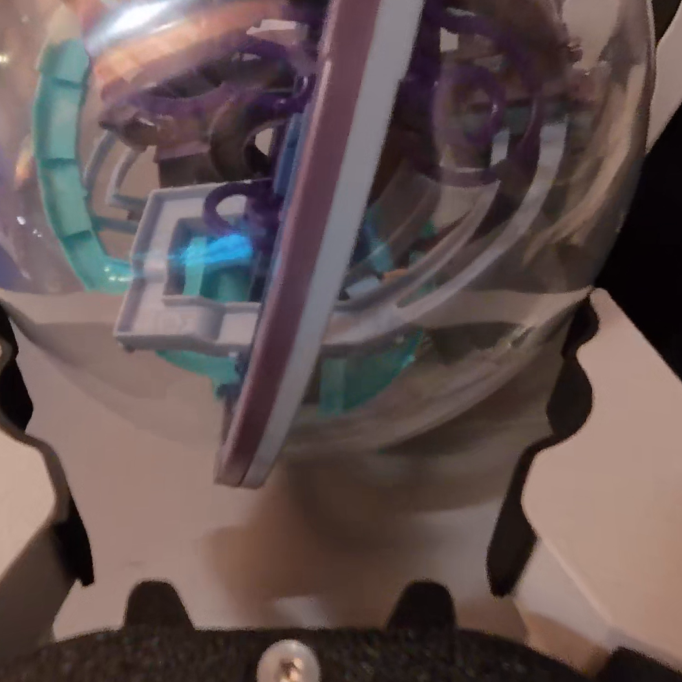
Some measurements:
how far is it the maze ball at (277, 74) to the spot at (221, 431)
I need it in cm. Roughly 6.1 cm.
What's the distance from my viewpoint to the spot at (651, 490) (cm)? I'd say 7.9 cm.
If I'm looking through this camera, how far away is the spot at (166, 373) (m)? Depth: 0.088 m.
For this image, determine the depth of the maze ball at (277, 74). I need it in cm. It's roughly 7.2 cm from the lens.
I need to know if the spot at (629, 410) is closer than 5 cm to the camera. No
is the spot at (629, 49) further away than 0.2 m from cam No
